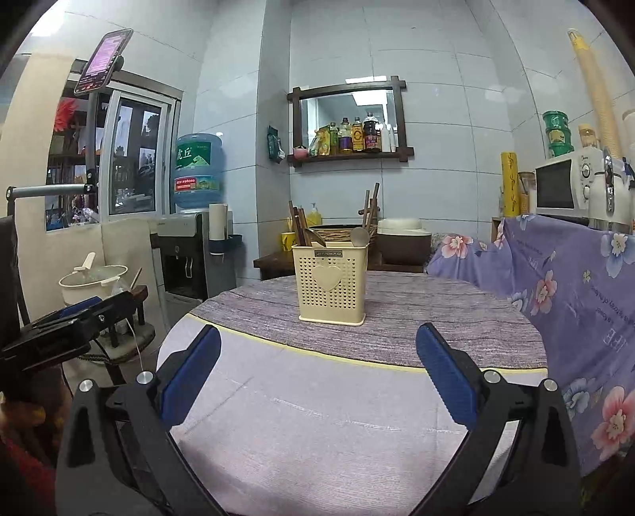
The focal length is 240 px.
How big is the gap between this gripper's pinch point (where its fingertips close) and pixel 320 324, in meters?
0.355

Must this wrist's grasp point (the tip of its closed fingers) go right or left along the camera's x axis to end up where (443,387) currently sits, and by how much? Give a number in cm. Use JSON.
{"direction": "right", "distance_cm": 4.8}

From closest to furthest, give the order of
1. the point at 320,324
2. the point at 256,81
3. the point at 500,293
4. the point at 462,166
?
the point at 320,324
the point at 500,293
the point at 256,81
the point at 462,166

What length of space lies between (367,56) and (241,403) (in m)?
1.832

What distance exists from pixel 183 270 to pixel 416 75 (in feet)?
5.810

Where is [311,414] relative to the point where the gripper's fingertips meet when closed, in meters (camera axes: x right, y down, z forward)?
(-0.009, 0.141, 0.103)

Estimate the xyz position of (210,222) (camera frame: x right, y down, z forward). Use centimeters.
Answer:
(-48.7, -15.3, 102.8)

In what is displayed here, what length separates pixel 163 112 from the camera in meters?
1.019

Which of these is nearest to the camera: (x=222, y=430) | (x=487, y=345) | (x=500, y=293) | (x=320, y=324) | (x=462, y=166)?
(x=222, y=430)

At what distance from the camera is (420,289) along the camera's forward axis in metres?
0.622

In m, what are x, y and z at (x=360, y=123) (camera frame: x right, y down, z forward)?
(0.248, -0.779, 1.267)

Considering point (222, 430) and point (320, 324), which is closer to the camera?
point (222, 430)

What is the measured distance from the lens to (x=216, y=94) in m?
1.150

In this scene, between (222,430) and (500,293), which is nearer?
(222,430)

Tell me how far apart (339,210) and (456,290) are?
0.987 m

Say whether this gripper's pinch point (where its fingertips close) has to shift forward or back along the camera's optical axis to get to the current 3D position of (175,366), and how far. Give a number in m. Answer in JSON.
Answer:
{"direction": "back", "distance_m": 0.058}

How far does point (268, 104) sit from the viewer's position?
1194 mm

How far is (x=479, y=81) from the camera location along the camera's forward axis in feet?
3.278

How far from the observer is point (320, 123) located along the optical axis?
140.2cm

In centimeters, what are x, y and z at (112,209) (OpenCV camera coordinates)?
(-103.8, -23.5, 89.2)

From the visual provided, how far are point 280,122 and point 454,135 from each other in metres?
1.068

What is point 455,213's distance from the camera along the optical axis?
1246 mm

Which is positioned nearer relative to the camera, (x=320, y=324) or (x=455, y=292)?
(x=320, y=324)

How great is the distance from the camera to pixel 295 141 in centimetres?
144.8

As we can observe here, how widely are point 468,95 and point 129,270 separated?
214.3 centimetres

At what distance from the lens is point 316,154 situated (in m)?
1.357

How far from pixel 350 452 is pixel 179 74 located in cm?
180.9
